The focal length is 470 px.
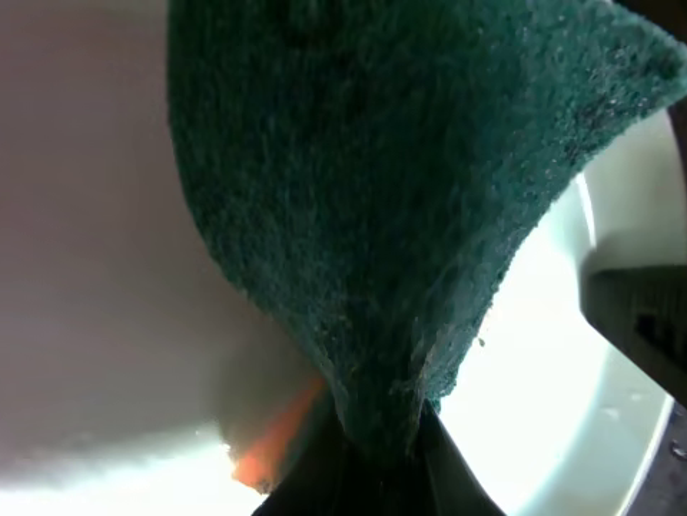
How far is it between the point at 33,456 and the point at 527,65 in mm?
112

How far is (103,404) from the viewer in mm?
96

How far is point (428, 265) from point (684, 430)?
0.137m

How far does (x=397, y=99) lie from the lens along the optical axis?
0.189 feet

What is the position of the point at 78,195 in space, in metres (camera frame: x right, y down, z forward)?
(-0.047, -0.011, 0.086)

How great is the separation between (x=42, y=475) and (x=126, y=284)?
1.67 inches

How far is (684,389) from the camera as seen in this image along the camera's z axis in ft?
0.305

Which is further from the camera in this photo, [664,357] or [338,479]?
[664,357]

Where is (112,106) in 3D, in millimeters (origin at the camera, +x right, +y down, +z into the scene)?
(-40, -26, 84)

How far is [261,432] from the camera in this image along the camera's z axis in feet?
0.344

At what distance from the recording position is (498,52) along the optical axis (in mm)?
58

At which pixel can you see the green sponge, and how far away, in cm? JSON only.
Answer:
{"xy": [391, 215], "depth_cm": 6.2}

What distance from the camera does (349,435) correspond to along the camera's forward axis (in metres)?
0.073

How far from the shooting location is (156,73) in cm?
8.3

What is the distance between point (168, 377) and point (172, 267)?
0.078 ft

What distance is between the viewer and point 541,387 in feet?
0.416

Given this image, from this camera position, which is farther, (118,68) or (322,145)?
(118,68)

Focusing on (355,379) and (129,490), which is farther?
(129,490)
